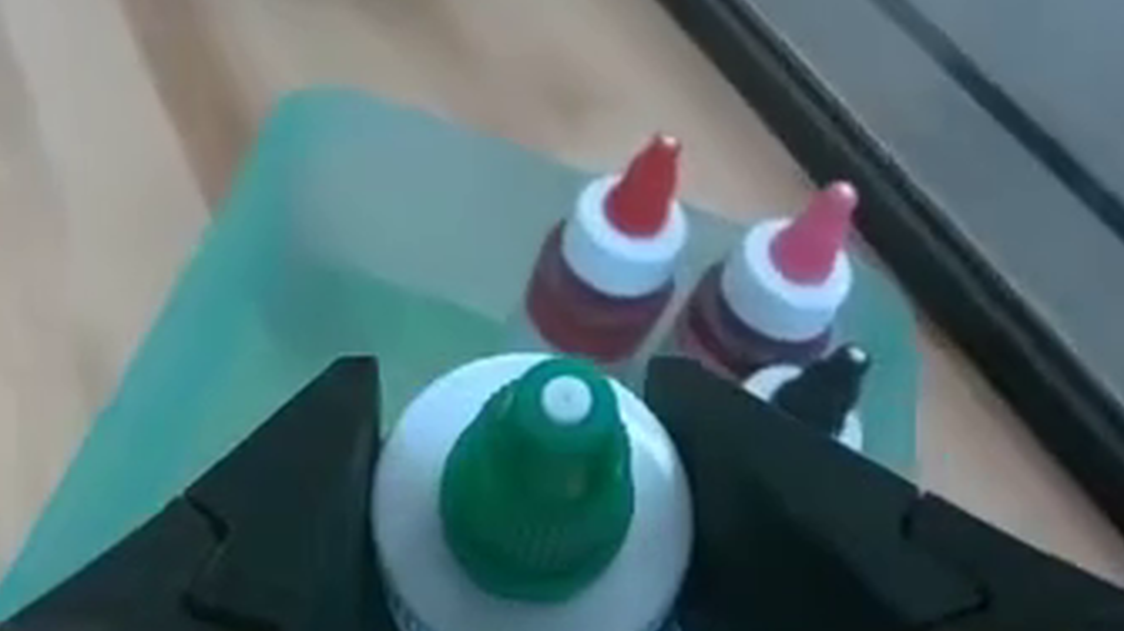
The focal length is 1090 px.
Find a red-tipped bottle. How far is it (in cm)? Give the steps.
Pixel: (612, 253)
Edge pixels: (555, 228), (677, 264)
Size in the image = sqrt((677 - 555)^2 + (264 - 228)^2) = 127 px
Actual size ≈ 3.1 cm
Distance = focal length * actual size / size in the image = 1090 * 3.1 / 127 = 26.6 cm
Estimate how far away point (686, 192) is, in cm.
40.8
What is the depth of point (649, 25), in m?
0.473
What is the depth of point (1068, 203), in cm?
176.2
